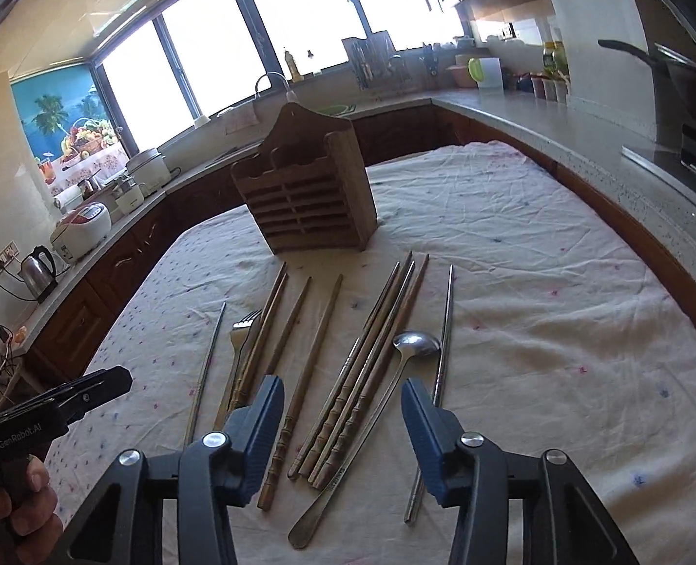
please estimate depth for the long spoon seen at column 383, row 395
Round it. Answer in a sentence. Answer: The long spoon seen at column 383, row 395 has a depth from the camera of 0.20 m.
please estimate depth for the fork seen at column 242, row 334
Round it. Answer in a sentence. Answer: The fork seen at column 242, row 334 has a depth from the camera of 0.28 m.
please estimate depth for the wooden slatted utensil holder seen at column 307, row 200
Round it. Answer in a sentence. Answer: The wooden slatted utensil holder seen at column 307, row 200 has a depth from the camera of 0.33 m.
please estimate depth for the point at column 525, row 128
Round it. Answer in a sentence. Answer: The point at column 525, row 128 has a depth from the camera of 0.43 m.
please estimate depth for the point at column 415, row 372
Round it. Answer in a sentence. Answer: The point at column 415, row 372 has a depth from the camera of 0.20 m.
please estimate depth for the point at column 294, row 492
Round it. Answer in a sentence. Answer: The point at column 294, row 492 has a depth from the camera of 0.15 m.
